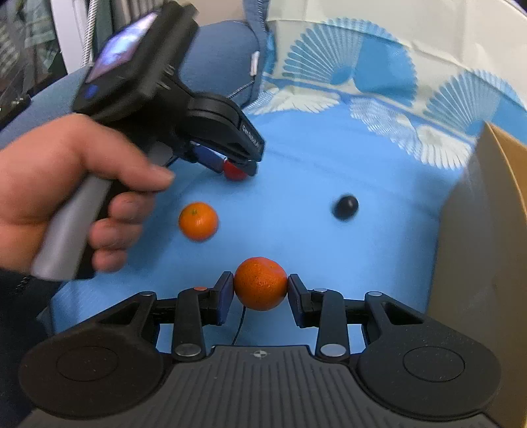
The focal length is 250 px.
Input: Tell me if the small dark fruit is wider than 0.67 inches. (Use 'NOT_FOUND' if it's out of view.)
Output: Yep.
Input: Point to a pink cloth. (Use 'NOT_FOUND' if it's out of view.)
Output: NOT_FOUND
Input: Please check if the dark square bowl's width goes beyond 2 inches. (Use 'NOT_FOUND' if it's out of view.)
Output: NOT_FOUND
